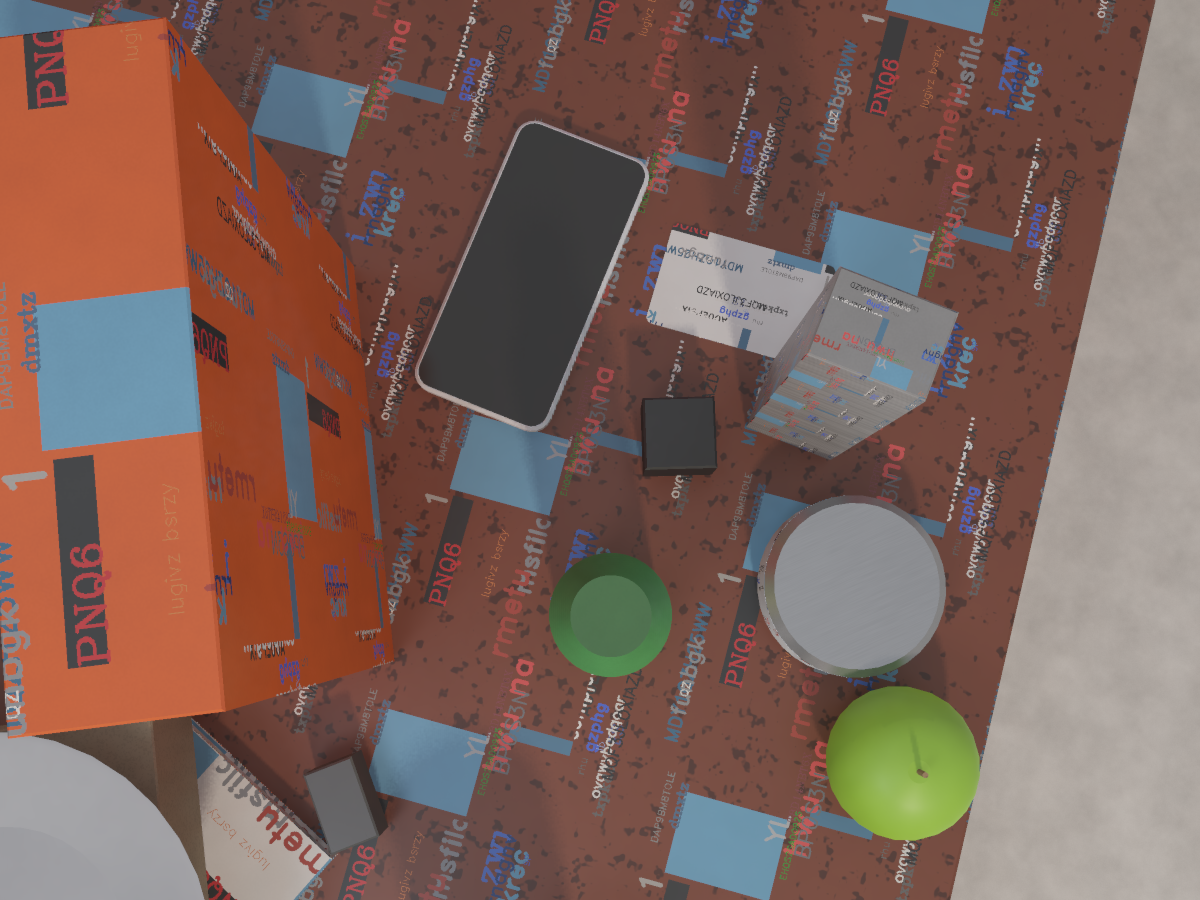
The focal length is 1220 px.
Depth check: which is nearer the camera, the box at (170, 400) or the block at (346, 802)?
Going with the box.
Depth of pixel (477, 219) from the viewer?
24.6 inches, roughly.
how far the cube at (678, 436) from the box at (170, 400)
Looks like 11.1 inches.
